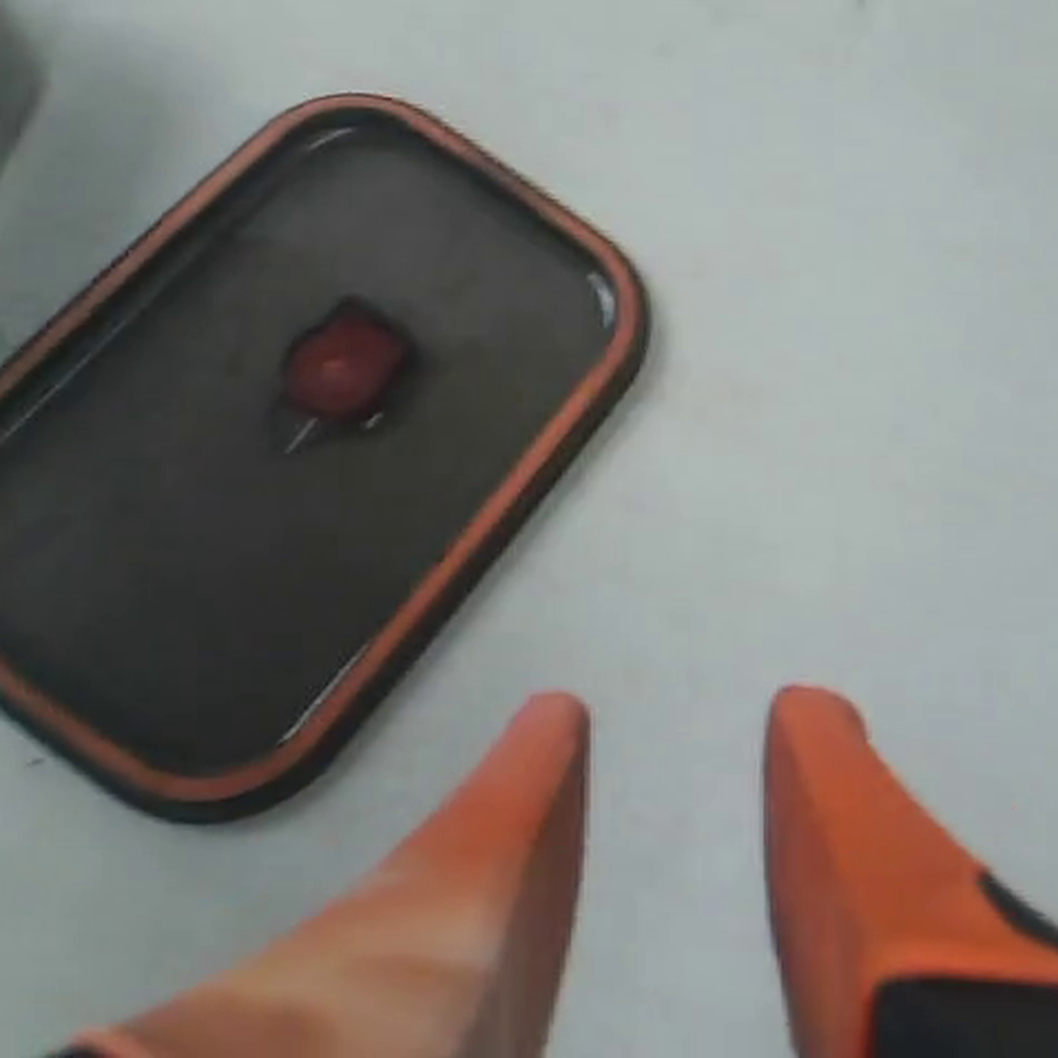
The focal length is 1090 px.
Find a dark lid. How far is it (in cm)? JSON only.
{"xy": [229, 572], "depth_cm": 32.7}
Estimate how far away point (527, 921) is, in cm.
8.3
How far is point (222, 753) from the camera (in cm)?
31.0
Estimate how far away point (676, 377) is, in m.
0.373
